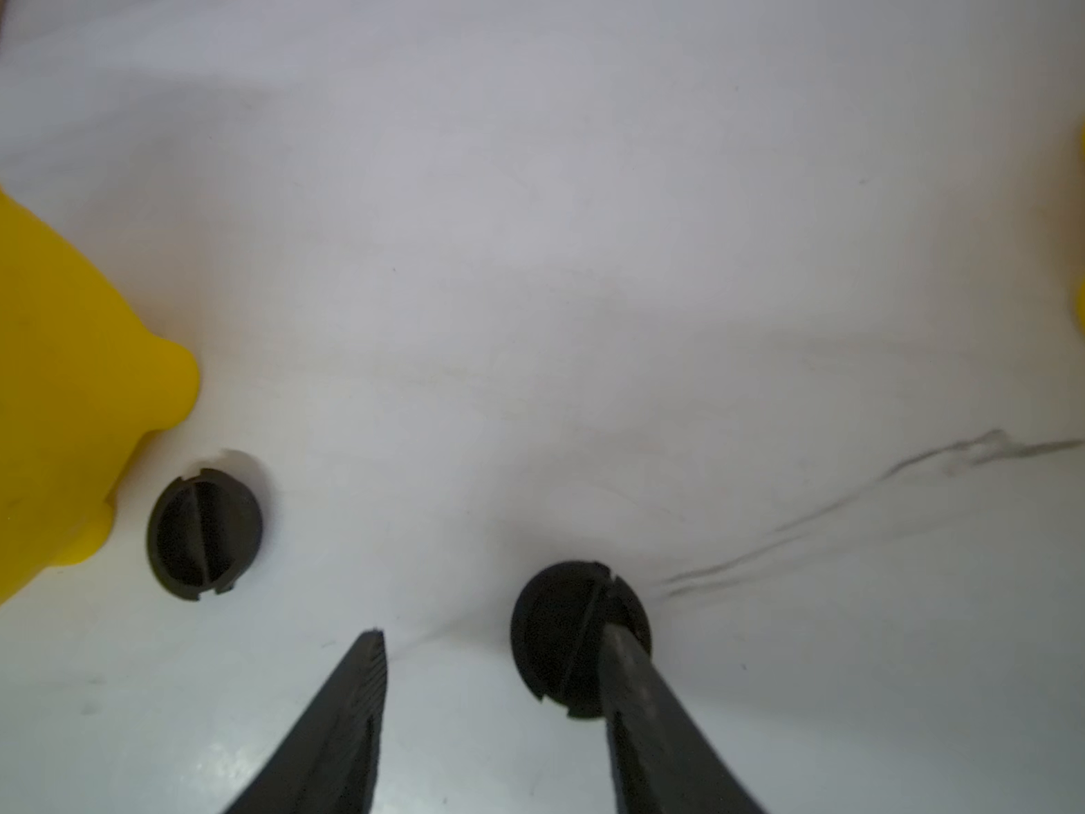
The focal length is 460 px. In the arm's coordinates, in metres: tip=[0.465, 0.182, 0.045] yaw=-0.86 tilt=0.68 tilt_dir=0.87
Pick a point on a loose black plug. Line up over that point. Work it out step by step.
Loose black plug: at (566, 633)
Where the gripper would land: (505, 628)
Error right in the picture ≈ 0.016 m
Error up in the picture ≈ -0.001 m
Picture right, in the arm's axes = (cos(yaw), sin(yaw)) = (cos(-0.86), sin(-0.86)) = (0.652, -0.758)
Picture up, in the arm's axes = (-sin(yaw), cos(yaw)) = (0.758, 0.652)
Move = error right · picture right + error up · picture up = 0.016 · (0.652, -0.758) + (-0.001) · (0.758, 0.652) = (0.010, -0.013) m
Goal = tip + move = (0.465, 0.182) + (0.010, -0.013) = (0.475, 0.169) m
Distance to move = √(0.010² + (-0.013)²) = 0.016 m
Lined up before moving (within 0.02 m)? 0.016 < 0.02, so yes
